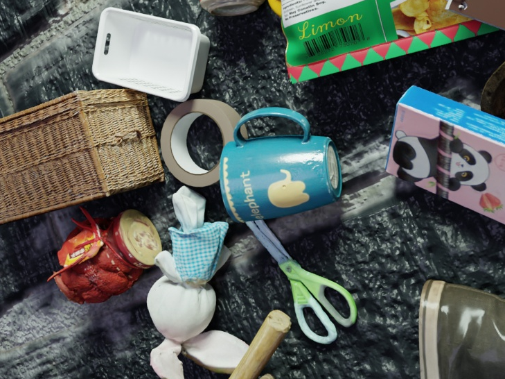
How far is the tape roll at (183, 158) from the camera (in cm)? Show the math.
Endpoints: (200, 99), (200, 187)
Real size ≈ 9.6 cm
Size in the image = 187 − 99 = 88 px
Focal length ≈ 640 px
Distance = focal length × real size ÷ size in the image = 640 × 9.6 ÷ 88 = 69.8 cm
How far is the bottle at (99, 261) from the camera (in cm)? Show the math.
Endpoints: (58, 251), (161, 250)
Real size ≈ 11.7 cm
Size in the image = √((161 − 58)² + (251 − 250)²) = 103 px
Distance = focal length × real size ÷ size in the image = 640 × 11.7 ÷ 103 = 72.7 cm
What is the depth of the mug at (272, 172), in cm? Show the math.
Endpoints: (218, 164), (340, 165)
Real size ≈ 11.9 cm
Size in the image = √((340 − 218)² + (165 − 164)²) = 122 px
Distance = focal length × real size ÷ size in the image = 640 × 11.9 ÷ 122 = 62.4 cm
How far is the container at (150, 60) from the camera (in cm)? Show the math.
Endpoints: (95, 42), (206, 66)
Real size ≈ 12.5 cm
Size in the image = √((206 − 95)² + (66 − 42)²) = 114 px
Distance = focal length × real size ÷ size in the image = 640 × 12.5 ÷ 114 = 70.2 cm
